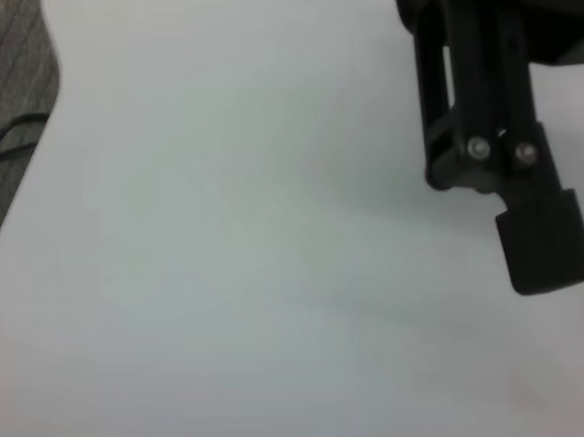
Prompt: the camera and the surface at (520, 26) less than 100 mm apart? Reply YES or NO.
Response: NO

Prompt: How far does the surface at (138, 258) lie from the point of view of this shot?
Response: Approx. 234 mm

Prompt: Say the depth of the surface at (156, 202).
Response: Approx. 245 mm

Prompt: How much distance lies between the surface at (201, 54) and the surface at (520, 26), point to point?
Response: Approx. 132 mm

Prompt: Distance, the surface at (15, 245) to the surface at (214, 368)?
Response: Approx. 72 mm

Prompt: Which of the surface at (214, 368) and the surface at (201, 54) is at the greater distance from the camera?
Response: The surface at (201, 54)

